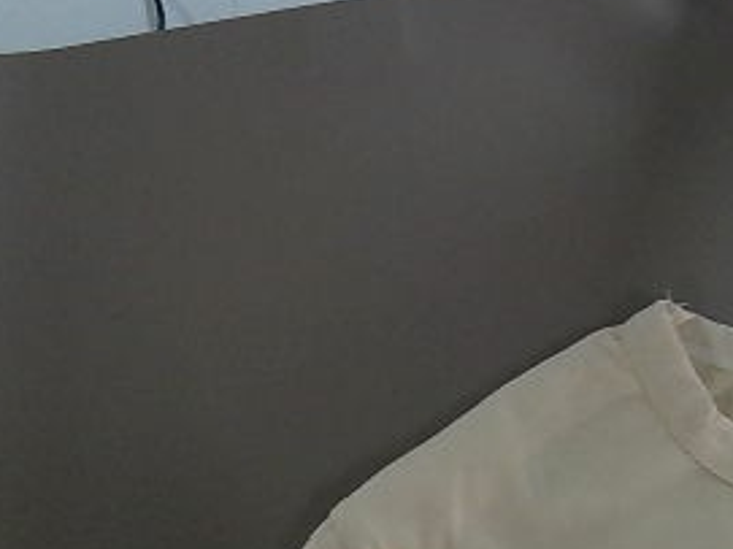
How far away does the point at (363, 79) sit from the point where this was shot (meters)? 0.493 m, roughly.
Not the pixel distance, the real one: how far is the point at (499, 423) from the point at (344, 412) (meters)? My estimate is 0.055 m.
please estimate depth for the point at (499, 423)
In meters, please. Around 0.430 m.
